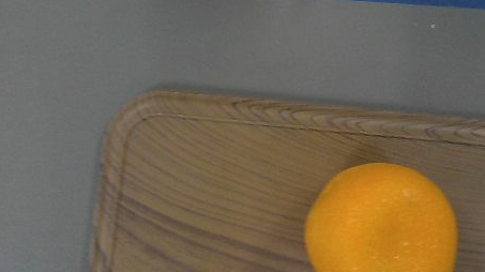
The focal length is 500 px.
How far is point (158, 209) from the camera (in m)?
0.284
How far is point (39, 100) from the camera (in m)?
0.295
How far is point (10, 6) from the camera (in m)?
0.296
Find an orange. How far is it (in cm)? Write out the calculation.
Location: (381, 237)
Opposite edges: (306, 230), (456, 248)
Apparent size = sqrt((456 - 306)^2 + (248 - 230)^2) = 151 px
Actual size: about 7.7 cm
Depth = focal length * actual size / apparent size = 500 * 7.7 / 151 = 25.5 cm
